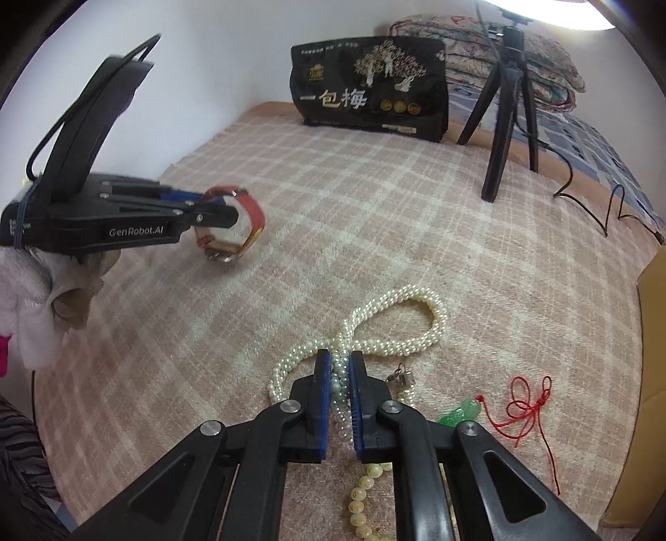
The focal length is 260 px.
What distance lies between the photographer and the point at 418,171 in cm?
24.3

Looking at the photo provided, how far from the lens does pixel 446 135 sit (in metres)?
0.299

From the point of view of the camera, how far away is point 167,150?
13.48 inches

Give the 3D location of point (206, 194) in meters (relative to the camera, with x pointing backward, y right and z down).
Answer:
(-0.164, -0.096, -0.070)

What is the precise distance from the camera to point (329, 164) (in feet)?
0.874

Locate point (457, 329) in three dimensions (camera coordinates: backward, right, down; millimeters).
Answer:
(-142, 74, 24)

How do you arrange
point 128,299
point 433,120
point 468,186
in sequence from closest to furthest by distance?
1. point 128,299
2. point 468,186
3. point 433,120

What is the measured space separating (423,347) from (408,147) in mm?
255

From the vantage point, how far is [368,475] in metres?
0.102

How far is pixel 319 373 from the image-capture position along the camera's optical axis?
9.5 cm

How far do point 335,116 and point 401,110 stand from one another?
0.334 ft

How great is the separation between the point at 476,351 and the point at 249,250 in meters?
0.182

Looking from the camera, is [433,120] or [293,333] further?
[433,120]

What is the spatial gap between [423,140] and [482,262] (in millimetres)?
220

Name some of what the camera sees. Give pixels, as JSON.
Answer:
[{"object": "pearl necklace", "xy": [399, 328]}]

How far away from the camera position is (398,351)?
13.5 centimetres

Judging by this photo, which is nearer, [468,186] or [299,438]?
[299,438]

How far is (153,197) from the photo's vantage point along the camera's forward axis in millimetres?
155
